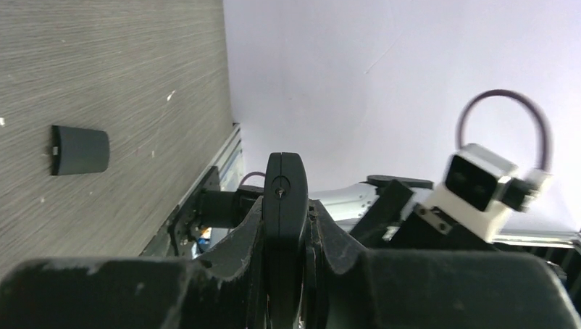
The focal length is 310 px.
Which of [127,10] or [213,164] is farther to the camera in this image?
[213,164]

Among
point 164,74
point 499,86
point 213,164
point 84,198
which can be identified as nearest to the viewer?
point 84,198

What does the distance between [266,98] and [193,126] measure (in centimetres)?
27.5

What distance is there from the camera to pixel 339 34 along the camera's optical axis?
67.0 cm

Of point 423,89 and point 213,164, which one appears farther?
point 423,89

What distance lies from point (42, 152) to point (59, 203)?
4.3cm

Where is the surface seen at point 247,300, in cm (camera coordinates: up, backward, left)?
(-2.5, -5.7, 0.8)

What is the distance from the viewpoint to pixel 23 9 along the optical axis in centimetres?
21.2

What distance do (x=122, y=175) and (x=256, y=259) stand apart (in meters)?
0.300

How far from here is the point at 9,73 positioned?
0.204 meters

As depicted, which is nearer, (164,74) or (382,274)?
(382,274)

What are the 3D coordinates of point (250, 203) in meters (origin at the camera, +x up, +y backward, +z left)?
(-0.061, -0.490, 0.063)

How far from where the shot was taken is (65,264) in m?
0.034

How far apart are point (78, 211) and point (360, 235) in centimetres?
23.9

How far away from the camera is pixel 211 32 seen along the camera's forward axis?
56.8 centimetres

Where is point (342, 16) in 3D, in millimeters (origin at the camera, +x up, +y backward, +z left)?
(313, -654, -109)

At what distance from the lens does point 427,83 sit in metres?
0.702

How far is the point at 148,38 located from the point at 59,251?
0.246m

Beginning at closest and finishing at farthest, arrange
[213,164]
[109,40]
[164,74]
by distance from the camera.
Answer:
[109,40] < [164,74] < [213,164]

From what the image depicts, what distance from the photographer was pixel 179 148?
0.461 m

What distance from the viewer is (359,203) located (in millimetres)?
569

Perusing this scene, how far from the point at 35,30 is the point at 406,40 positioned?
641 mm

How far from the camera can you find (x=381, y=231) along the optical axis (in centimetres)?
26.4
